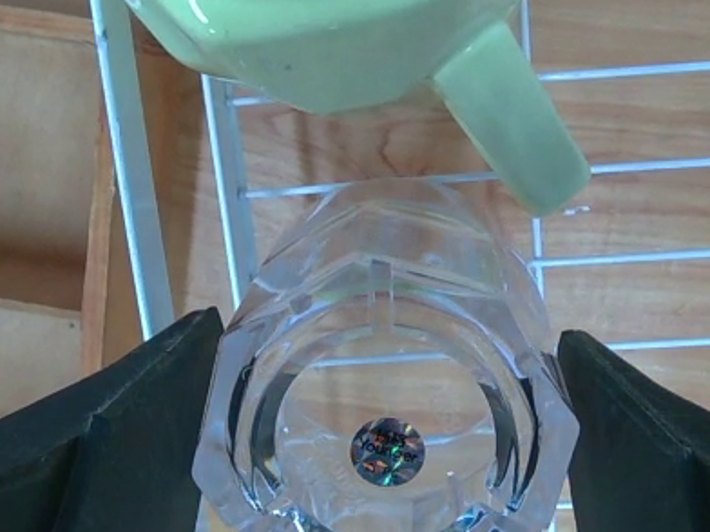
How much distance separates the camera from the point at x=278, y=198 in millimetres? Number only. 254
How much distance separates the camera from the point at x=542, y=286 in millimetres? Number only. 250
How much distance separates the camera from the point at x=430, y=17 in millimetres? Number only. 94
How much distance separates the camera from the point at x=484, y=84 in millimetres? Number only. 118
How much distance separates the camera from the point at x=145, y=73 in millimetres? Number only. 222
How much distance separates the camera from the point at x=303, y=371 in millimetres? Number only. 124
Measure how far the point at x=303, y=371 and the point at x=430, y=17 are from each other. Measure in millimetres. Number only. 63
